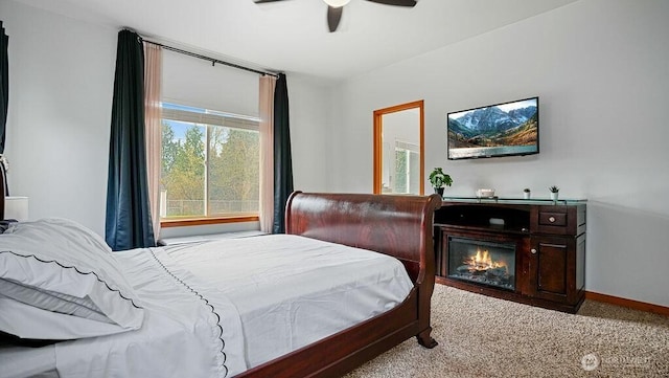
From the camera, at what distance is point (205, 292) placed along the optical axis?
4.11 ft

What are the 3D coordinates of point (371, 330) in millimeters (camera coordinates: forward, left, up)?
(1587, -185, -702)

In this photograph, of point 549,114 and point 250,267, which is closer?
point 250,267

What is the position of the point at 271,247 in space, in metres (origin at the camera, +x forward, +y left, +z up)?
(2.14, 0.42, -0.39)

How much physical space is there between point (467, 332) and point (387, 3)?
262 cm

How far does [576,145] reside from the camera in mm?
2992

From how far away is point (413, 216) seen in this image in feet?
6.18

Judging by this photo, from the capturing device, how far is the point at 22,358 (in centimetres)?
81

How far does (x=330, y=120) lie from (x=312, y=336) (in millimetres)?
4547

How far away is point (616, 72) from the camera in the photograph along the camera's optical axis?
2.79 m

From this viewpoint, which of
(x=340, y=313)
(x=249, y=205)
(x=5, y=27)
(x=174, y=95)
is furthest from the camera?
(x=249, y=205)

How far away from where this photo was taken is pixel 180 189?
4.04 metres

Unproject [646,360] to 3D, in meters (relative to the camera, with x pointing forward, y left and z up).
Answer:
(1.86, -1.82, -1.00)

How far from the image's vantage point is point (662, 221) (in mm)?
2586

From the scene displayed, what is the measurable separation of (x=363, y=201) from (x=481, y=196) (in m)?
1.72

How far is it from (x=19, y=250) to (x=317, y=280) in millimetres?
1022

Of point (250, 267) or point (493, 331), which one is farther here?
point (493, 331)

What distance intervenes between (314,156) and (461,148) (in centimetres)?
247

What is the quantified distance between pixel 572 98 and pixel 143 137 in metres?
4.39

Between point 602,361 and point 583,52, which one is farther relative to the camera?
point 583,52

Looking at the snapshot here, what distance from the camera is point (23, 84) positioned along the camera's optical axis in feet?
9.71

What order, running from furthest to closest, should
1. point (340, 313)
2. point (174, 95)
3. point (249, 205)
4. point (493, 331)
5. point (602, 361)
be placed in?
point (249, 205)
point (174, 95)
point (493, 331)
point (602, 361)
point (340, 313)

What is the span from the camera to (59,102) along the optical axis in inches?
123
